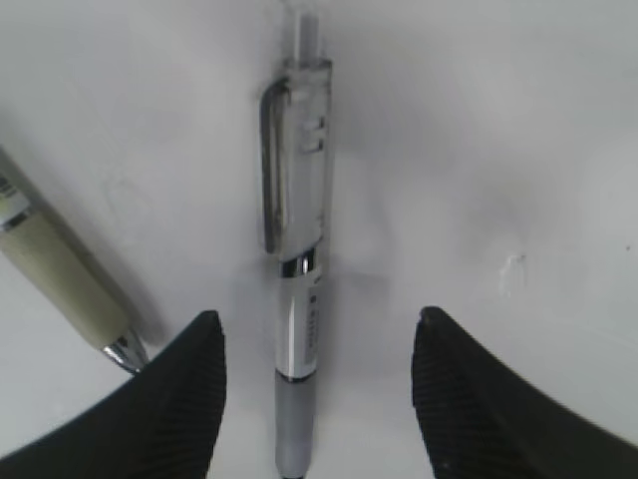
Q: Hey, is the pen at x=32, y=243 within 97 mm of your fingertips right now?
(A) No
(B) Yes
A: B
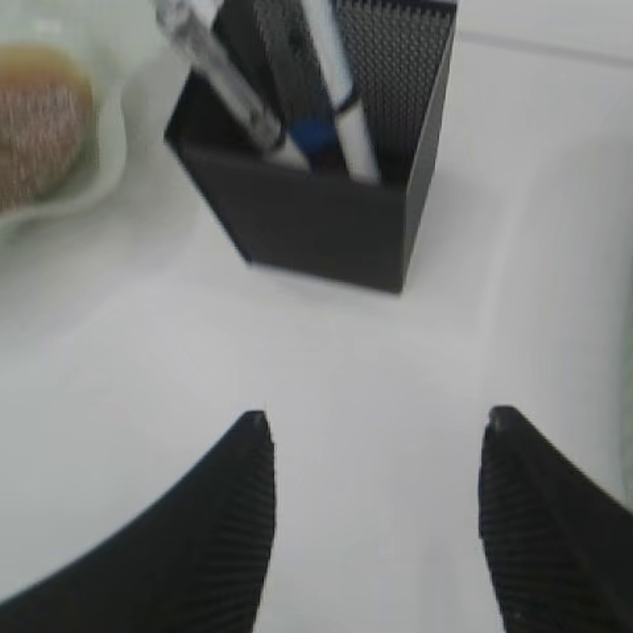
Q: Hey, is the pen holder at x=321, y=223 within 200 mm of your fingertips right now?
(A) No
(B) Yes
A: B
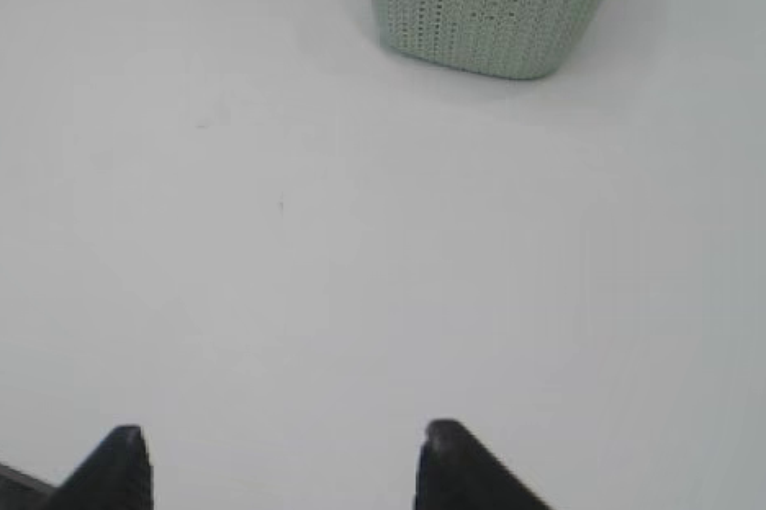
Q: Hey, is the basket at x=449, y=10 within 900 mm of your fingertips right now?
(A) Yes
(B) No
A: A
